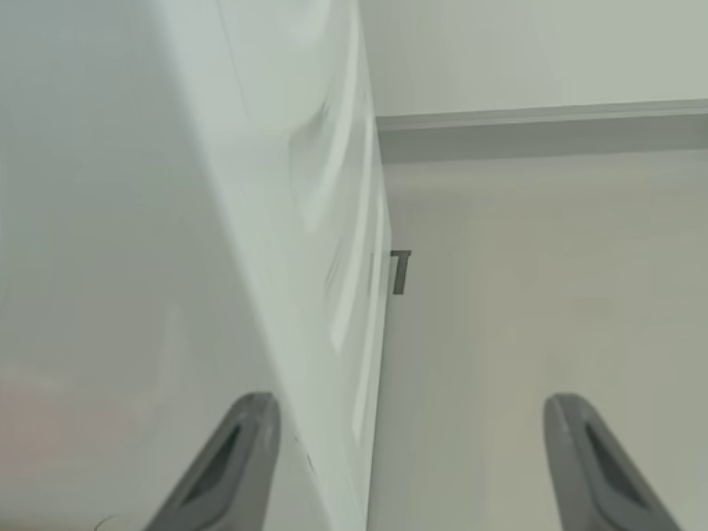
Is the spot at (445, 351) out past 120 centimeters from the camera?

no

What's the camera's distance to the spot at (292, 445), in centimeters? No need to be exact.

about 32 centimeters

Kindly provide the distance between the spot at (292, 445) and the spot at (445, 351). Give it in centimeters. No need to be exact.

about 32 centimeters

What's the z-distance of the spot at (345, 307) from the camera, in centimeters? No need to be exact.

about 44 centimeters

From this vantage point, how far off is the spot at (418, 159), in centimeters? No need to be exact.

about 90 centimeters

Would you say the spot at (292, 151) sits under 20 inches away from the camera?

yes

